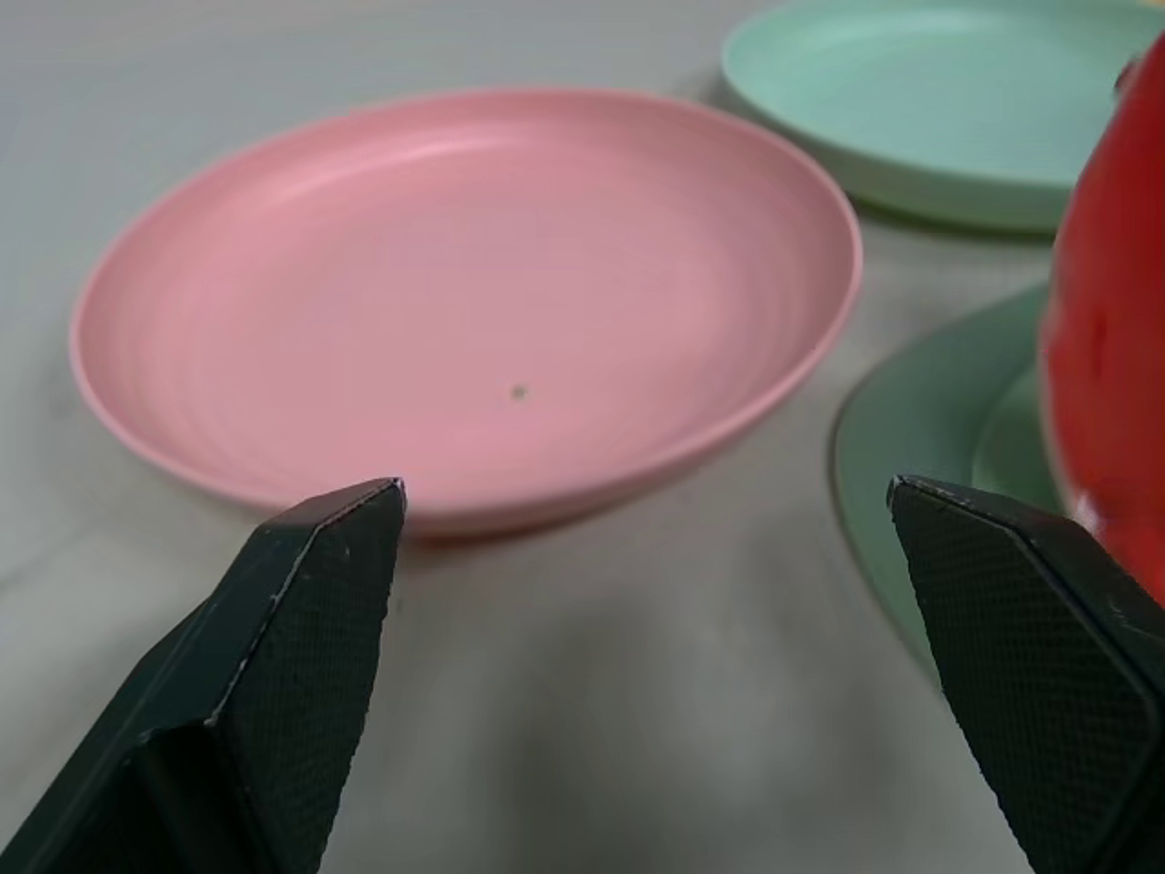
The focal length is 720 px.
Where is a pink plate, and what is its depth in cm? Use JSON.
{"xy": [455, 310], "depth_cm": 20.3}
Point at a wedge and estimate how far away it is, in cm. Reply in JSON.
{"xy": [1111, 328], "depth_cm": 11.4}
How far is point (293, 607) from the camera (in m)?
0.069
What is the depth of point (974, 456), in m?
0.149
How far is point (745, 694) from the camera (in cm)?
12.4
